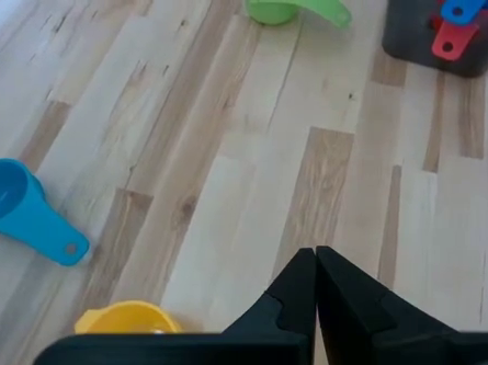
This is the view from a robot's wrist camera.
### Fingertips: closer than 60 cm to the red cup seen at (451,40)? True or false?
true

